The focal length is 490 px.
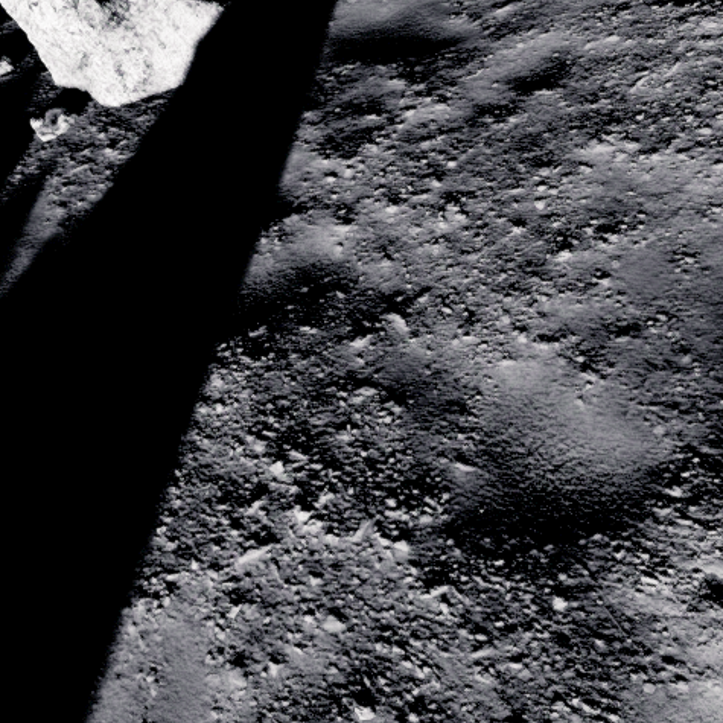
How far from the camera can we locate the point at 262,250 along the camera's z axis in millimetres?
3638

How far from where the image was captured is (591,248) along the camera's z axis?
2.80 metres

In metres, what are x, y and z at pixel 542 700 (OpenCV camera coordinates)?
(0.76, 1.39, 2.15)

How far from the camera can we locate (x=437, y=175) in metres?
3.40

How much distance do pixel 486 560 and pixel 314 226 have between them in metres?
2.49

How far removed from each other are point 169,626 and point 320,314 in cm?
190

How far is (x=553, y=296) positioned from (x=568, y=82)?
1797 mm

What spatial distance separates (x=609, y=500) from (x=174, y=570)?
7.47 feet

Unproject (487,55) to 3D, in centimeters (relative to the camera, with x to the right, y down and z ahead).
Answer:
(103, -251, 371)

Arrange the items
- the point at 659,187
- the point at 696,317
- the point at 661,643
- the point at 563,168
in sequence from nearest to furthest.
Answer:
1. the point at 661,643
2. the point at 696,317
3. the point at 659,187
4. the point at 563,168

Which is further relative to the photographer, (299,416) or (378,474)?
(299,416)

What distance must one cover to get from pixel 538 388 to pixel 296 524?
149cm

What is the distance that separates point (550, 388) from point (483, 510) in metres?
0.72

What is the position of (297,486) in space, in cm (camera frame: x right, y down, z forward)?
(-35, 67, 280)

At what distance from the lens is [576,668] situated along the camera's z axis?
216 centimetres

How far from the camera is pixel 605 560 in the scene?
2.25 m

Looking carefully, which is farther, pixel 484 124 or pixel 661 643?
pixel 484 124

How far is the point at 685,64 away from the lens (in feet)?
10.0

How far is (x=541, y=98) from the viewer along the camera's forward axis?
132 inches

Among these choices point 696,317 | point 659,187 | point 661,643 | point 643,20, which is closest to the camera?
point 661,643

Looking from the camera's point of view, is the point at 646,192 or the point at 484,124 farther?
the point at 484,124

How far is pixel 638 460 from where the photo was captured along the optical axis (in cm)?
231

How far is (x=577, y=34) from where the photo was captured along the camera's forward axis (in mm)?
3480
